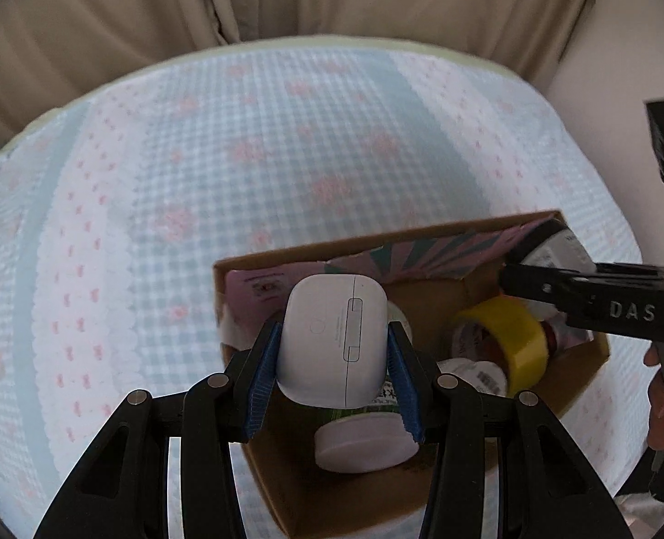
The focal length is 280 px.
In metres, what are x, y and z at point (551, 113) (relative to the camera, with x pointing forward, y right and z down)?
(0.472, 0.560, -0.394)

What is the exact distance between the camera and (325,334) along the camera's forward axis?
10.6 cm

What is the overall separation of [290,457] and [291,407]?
0.130 ft

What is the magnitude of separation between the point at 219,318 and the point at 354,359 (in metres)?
0.081

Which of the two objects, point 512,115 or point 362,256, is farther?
point 512,115

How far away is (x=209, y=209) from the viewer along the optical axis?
0.854 feet

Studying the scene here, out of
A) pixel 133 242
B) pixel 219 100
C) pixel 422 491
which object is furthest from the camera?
pixel 219 100

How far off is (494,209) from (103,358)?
18.30 inches

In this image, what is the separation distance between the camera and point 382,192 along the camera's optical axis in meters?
0.293

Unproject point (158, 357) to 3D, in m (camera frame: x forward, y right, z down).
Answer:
(0.204, -0.150, 0.077)

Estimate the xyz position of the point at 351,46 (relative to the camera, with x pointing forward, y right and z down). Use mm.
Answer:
(407, 37, -417)

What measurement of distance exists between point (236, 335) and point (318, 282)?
2.53 inches

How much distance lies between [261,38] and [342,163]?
498 mm

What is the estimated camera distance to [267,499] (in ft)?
0.357

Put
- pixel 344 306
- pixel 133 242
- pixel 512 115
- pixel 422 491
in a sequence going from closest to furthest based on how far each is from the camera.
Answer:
1. pixel 344 306
2. pixel 422 491
3. pixel 133 242
4. pixel 512 115

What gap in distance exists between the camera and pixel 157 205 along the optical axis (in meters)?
0.254

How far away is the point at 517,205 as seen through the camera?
0.320 meters

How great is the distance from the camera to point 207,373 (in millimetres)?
206

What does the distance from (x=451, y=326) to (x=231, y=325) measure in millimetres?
180

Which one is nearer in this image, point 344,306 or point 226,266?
point 344,306

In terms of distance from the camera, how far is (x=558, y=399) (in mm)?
158

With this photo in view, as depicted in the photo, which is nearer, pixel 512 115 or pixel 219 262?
pixel 219 262

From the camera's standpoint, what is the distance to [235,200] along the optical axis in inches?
10.53
